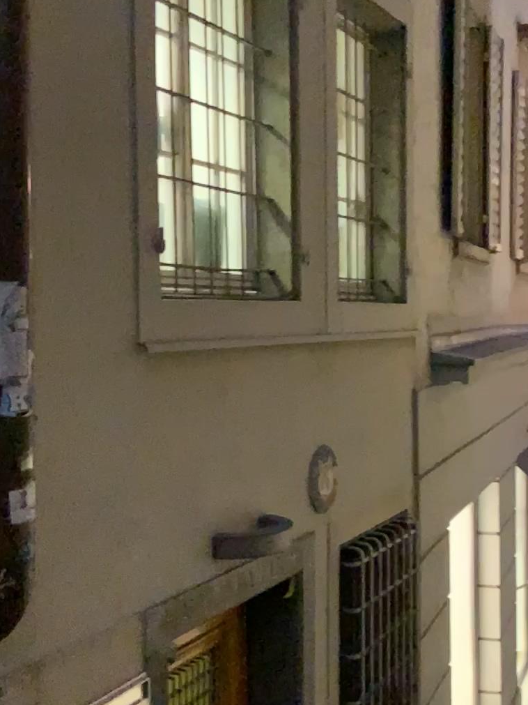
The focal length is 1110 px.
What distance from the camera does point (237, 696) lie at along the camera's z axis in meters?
4.35

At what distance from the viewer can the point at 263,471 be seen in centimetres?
412

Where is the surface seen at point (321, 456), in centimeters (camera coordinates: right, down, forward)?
(24, 43, 460)

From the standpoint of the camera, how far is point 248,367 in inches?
158

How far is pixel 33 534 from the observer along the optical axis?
290 cm

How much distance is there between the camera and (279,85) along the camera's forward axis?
4.40 m

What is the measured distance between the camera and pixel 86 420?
309 centimetres

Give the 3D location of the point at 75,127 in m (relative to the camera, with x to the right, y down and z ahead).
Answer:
(-0.51, -0.61, 3.03)

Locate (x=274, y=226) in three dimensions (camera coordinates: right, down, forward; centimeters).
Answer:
(4, -50, 439)

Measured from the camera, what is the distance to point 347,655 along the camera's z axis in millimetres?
4904

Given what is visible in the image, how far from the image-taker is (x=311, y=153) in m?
4.59

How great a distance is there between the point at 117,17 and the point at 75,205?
1.88 ft

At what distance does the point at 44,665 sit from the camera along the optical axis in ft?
9.58
